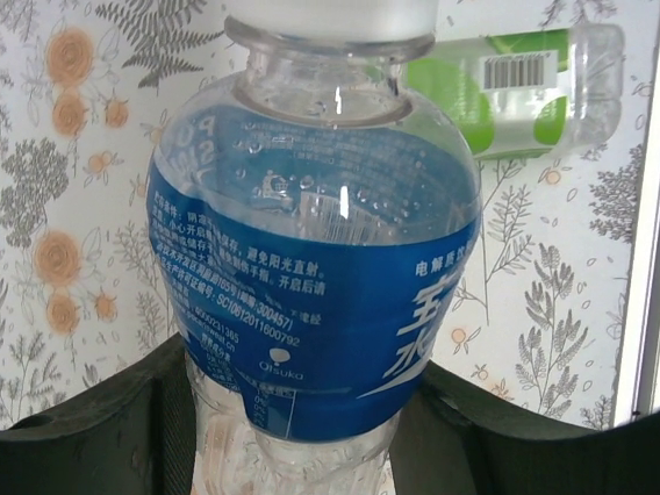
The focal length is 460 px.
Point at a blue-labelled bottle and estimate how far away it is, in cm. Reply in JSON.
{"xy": [313, 198], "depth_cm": 6.7}
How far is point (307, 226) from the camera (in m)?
0.07
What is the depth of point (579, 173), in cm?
25.9
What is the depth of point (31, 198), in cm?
34.3
